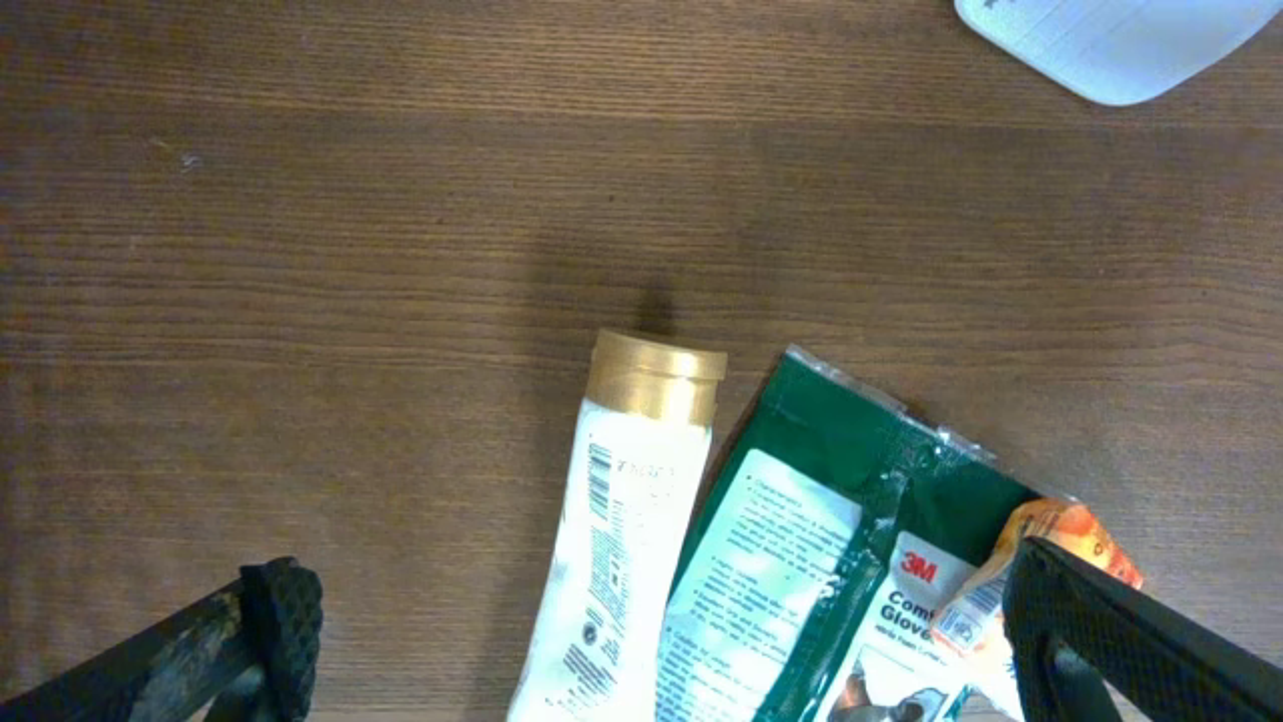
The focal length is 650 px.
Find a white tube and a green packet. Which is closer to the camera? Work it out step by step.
White tube: at (644, 434), depth ~ 21.7 cm
Green packet: at (852, 518), depth ~ 26.1 cm
Compare the depths: 21.7 < 26.1
Answer: white tube
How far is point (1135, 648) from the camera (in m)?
0.068
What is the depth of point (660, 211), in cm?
26.6
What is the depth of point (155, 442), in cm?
26.5
